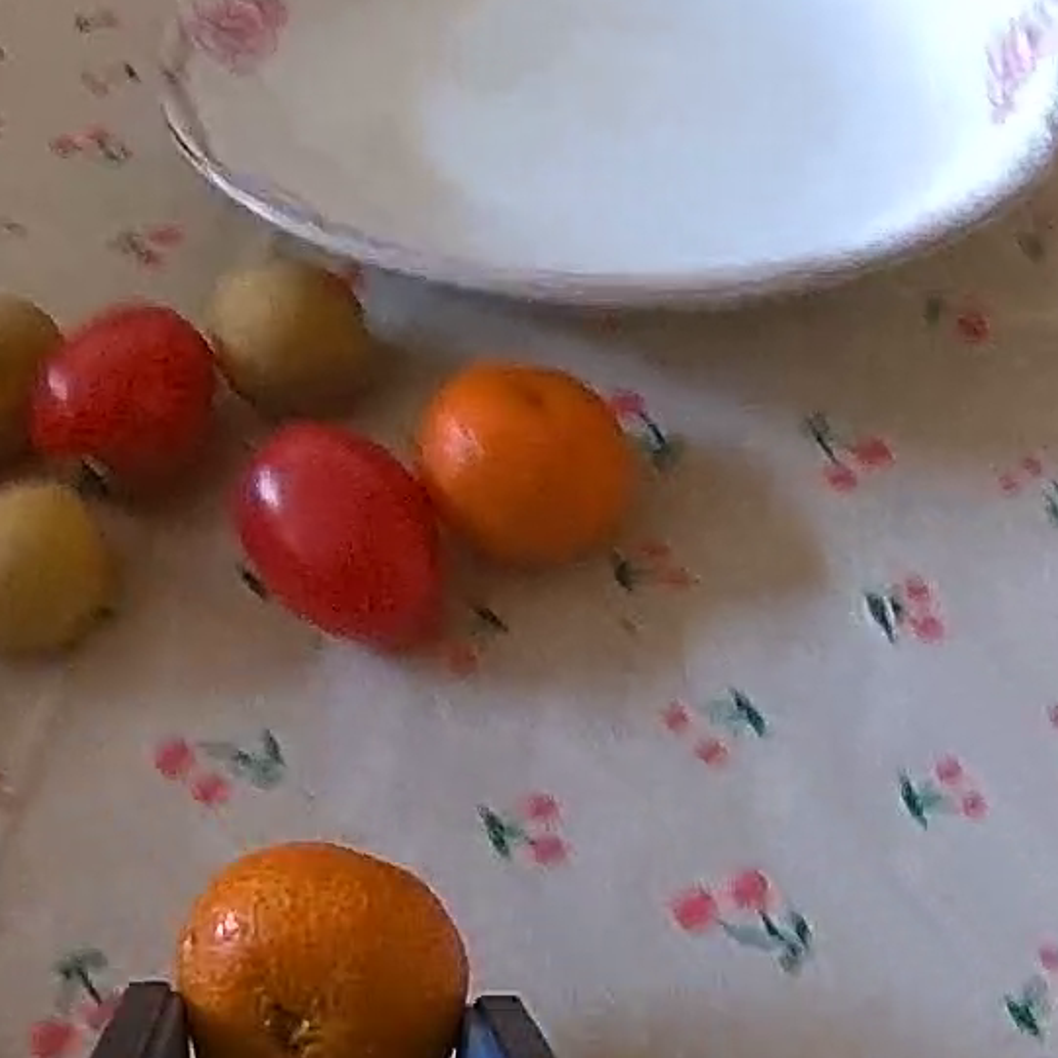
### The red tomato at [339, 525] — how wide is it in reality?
33 mm

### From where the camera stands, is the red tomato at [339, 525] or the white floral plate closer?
the red tomato

